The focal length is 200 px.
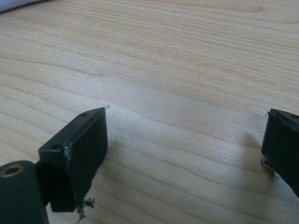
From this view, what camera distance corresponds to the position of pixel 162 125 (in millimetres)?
107

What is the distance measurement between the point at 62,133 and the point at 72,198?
21mm

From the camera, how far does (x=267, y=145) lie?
8.3 cm

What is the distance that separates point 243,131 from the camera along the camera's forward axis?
102mm

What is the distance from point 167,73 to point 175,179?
6.3 centimetres

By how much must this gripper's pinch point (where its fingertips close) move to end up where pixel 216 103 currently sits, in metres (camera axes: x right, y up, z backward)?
(0.020, 0.011, 0.000)

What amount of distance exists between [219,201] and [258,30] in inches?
4.64

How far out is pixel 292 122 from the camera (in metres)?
0.069

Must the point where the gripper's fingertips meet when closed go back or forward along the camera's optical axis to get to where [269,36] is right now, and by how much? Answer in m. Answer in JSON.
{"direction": "forward", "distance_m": 0.021}

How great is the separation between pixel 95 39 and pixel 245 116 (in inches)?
4.24

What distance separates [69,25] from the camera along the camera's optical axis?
0.150m

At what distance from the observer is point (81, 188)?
7.0 centimetres

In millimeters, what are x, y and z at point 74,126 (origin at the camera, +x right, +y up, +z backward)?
(-26, -5, -74)

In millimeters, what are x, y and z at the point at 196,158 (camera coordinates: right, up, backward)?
(23, -23, -98)

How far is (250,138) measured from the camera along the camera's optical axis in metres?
0.100

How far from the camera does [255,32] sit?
0.135 m

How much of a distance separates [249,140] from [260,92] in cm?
3.2

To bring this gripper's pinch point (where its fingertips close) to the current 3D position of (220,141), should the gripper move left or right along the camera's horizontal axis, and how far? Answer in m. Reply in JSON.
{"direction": "right", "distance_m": 0.019}

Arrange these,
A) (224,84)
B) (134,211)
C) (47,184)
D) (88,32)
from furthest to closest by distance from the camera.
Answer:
(88,32) → (224,84) → (134,211) → (47,184)

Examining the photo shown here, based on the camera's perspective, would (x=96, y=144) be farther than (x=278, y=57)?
No

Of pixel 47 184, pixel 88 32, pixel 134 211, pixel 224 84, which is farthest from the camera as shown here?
pixel 88 32

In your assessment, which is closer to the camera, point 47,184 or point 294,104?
point 47,184

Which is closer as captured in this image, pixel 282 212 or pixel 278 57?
pixel 282 212

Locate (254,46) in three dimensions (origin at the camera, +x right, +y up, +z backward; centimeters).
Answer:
(7.0, 4.4, -12.9)

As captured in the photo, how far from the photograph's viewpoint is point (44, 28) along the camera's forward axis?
0.491 ft

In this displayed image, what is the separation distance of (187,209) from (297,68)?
0.353 feet

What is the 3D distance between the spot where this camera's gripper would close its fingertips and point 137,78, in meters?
0.038
